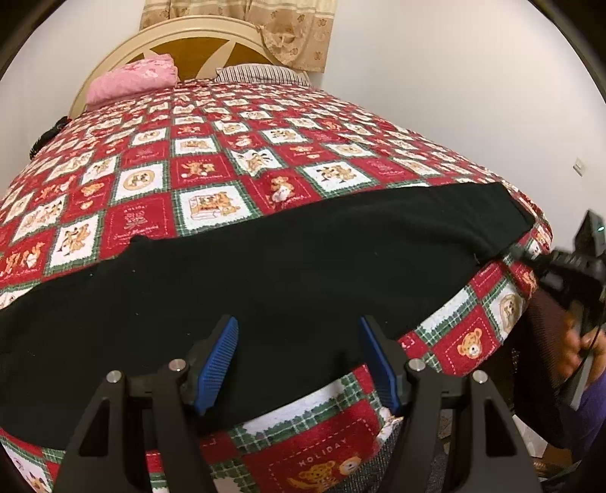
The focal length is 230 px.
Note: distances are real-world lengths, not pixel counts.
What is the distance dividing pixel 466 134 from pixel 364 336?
66.19 inches

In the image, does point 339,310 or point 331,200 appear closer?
point 339,310

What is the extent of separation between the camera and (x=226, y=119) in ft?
1.573

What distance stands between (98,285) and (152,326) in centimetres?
6.9

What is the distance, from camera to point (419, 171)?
1.128 feet

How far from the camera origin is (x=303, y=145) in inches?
15.61

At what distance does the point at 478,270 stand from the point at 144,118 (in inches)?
33.70

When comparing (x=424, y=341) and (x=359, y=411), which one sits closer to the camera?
(x=359, y=411)

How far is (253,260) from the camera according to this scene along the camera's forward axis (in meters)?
0.181

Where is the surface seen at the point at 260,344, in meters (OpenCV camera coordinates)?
(-0.024, 0.056, 0.145)

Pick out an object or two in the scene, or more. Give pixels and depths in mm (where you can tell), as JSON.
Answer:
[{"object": "curtain", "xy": [299, 43]}, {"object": "pink pillow", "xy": [132, 77]}, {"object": "headboard", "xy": [196, 41]}, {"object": "striped pillow", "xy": [261, 74], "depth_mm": 1116}, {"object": "quilt", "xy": [196, 178], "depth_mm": 283}, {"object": "bed", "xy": [227, 152], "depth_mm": 346}]

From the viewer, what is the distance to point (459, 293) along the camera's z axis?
19.2 centimetres

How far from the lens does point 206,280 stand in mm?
163

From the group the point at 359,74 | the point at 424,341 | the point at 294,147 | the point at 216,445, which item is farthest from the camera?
the point at 359,74

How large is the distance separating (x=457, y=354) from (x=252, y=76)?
1595mm

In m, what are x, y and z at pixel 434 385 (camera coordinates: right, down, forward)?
(0.048, 0.044, 0.061)

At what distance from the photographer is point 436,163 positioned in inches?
16.99

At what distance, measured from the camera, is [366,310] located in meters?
0.169
